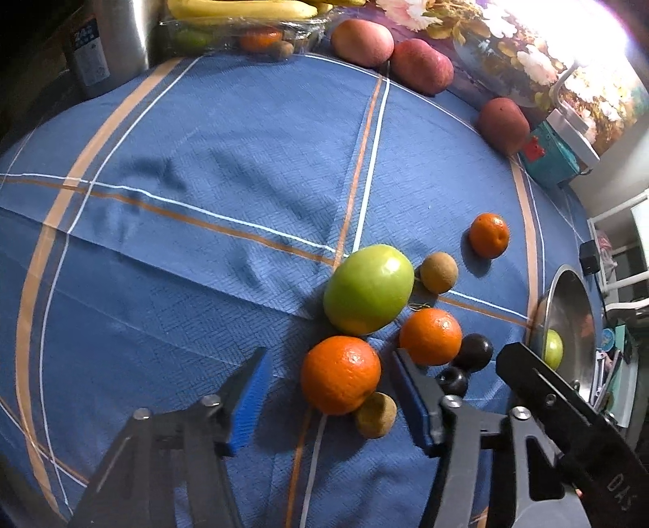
Find the real distance, not the image one, between the spot at x=348, y=457 and the spot at x=182, y=215. Give it in centimeters. Just the number.
17.5
Find the real distance, not the image one, between the spot at x=454, y=279 and the spot at x=488, y=288. Give it in centimeters. Just the number.
6.2
Find the real distance, not the image one, between the spot at x=473, y=201 and the spot at x=160, y=106. Give it in centimeters. Just the number.
29.2
camera distance: the spot at x=348, y=457 less than the spot at x=488, y=288?
Yes
does the spot at x=473, y=201 sit further than 10 cm away from the lens
Yes
Camera distance of the spot at x=160, y=106? Give it in centimeters. Just the number.
13.3
